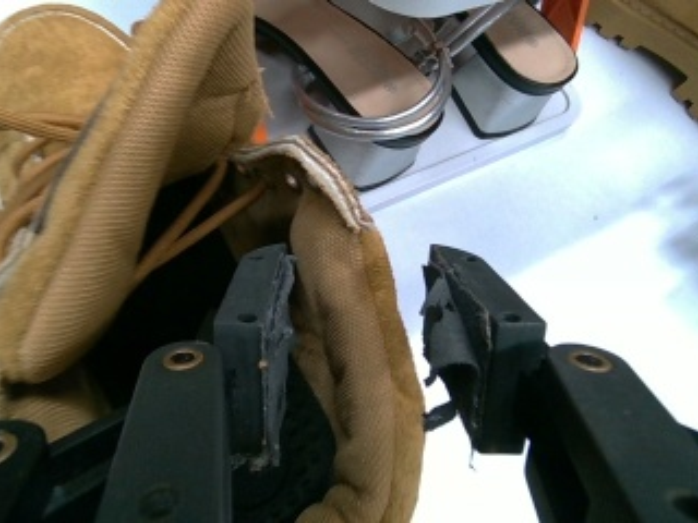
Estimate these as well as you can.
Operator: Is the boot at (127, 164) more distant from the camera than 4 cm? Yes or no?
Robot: yes
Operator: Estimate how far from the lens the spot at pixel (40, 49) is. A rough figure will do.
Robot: 20 cm
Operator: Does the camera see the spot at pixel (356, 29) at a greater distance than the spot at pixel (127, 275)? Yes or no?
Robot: yes
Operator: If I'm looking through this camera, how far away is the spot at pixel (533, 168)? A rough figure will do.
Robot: 33 cm
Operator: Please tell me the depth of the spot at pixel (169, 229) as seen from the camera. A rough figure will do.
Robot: 13 cm
